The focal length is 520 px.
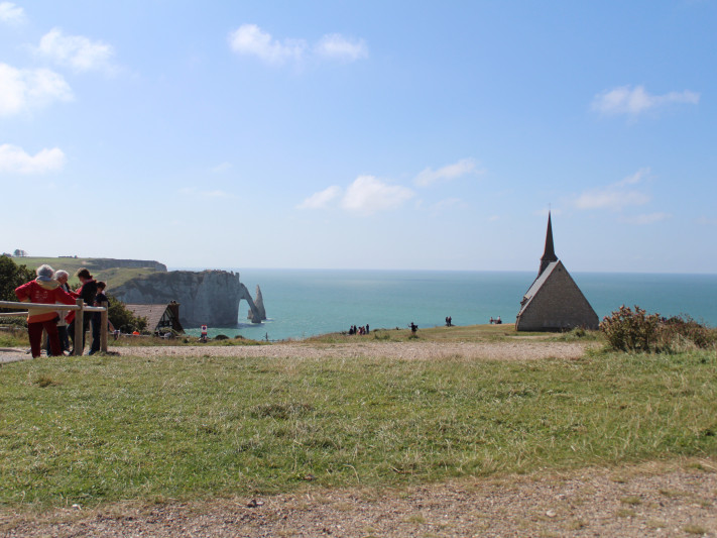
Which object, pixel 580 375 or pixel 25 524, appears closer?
pixel 25 524

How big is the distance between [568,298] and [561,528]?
41.3 metres

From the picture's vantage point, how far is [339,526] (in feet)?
11.7

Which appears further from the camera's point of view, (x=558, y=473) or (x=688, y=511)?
(x=558, y=473)

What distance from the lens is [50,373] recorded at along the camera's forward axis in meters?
7.98

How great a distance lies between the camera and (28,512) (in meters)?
3.62

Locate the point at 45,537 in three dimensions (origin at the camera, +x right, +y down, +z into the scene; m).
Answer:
(-2.04, 1.75, 3.31)

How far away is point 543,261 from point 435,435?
4889cm

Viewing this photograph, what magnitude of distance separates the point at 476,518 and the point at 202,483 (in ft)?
7.10

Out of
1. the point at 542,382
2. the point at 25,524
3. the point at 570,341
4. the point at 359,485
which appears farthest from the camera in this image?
the point at 570,341

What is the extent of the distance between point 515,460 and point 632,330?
872cm

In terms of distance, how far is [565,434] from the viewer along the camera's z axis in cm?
559

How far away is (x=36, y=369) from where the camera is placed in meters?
8.34

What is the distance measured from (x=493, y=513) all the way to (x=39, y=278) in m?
9.93

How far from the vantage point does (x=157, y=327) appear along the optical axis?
4585 centimetres

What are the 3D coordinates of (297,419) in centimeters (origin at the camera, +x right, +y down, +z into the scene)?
(-70, 174, 593)

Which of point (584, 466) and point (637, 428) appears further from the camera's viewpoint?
point (637, 428)

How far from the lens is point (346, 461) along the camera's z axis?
4751 mm

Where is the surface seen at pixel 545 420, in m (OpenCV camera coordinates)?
(2.19, 1.78, 6.10)

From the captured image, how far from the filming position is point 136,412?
6054 mm

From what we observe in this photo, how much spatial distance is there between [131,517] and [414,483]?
219 centimetres

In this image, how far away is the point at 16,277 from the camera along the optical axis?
38.4m

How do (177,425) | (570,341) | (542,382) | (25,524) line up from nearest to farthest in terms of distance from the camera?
(25,524), (177,425), (542,382), (570,341)
